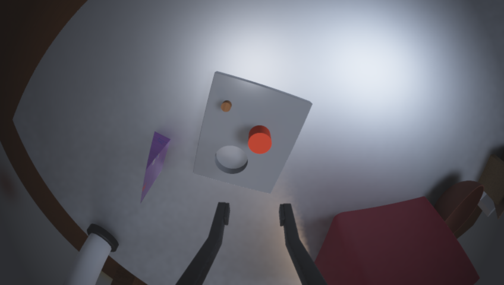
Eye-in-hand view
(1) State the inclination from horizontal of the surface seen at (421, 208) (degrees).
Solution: 90°.
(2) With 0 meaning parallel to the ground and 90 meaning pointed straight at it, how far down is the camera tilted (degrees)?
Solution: 63°.
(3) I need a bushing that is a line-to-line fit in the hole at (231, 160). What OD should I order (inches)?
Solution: 1.4 inches.
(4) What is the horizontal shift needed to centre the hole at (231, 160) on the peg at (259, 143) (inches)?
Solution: 1.7 inches.
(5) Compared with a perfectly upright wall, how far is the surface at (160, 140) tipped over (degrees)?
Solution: 0°.
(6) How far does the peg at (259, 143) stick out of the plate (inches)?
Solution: 0.7 inches.
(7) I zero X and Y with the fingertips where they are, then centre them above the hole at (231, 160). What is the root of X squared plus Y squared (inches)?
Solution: 1.1 inches.
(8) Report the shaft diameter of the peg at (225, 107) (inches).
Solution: 0.4 inches.
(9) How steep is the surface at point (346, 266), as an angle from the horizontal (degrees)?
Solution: 90°.
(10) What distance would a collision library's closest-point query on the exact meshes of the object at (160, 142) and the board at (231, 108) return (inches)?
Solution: 1.4 inches.
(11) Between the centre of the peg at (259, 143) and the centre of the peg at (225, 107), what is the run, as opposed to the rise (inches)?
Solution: 1.7 inches.
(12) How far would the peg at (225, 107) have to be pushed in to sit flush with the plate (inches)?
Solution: 0.3 inches.
